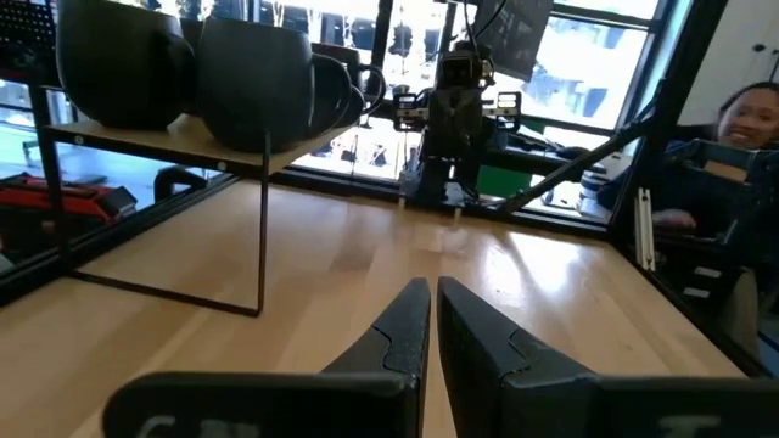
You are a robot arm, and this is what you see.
(1) Does the ray from the fingers go within 5 cm of the handle seen at <331, 74>?
Solution: nope
(2) How far should you strafe to line up with the black mug seen at <258, 62> in cm?
Solution: For the black mug seen at <258, 62>: 12.0 cm left.
(3) Where does the black mug seen at <258, 62> lie vertically with respect to the gripper's line of approach, according to the wrist camera in cm?
Solution: 6.9 cm up relative to the gripper axis.
